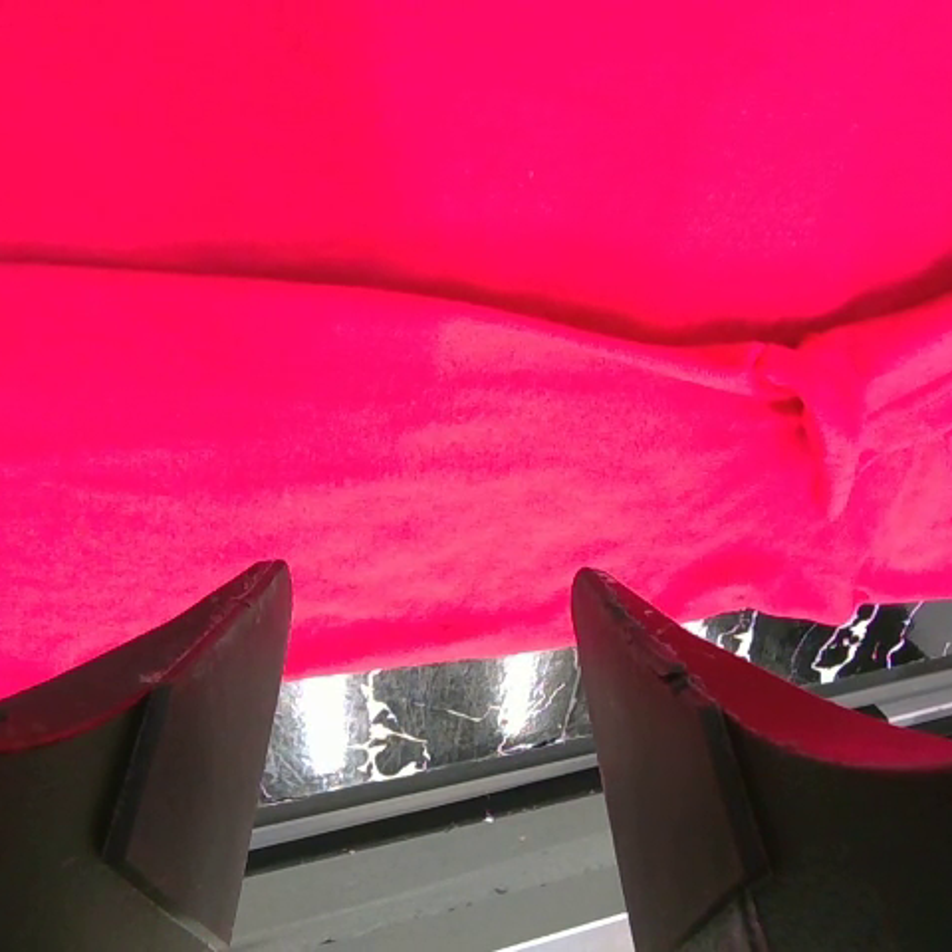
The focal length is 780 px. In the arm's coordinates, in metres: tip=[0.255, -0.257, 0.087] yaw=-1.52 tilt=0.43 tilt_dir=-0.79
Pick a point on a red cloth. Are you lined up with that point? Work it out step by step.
Red cloth: pixel (439, 397)
Spot straight below the gripper: (348, 416)
Gap right in the image ≈ 0.024 m
Gap up in the image ≈ 0.003 m
Image right, in the arm's axes = (cos(yaw), sin(yaw)) = (cos(-1.52), sin(-1.52)) = (0.051, -0.999)
Image up, in the arm's axes = (-sin(yaw), cos(yaw)) = (0.999, 0.051)
Move = gap right × image right + gap up × image up = 0.024 × (0.051, -0.999) + 0.003 × (0.999, 0.051) = (0.004, -0.024) m
Goal = tip + move = (0.255, -0.257) + (0.004, -0.024) = (0.259, -0.281) m
Length of the move = √(0.004² + (-0.024)²) = 0.024 m
Lined up (within 0.02 m)? 0.024 ≥ 0.02, so no
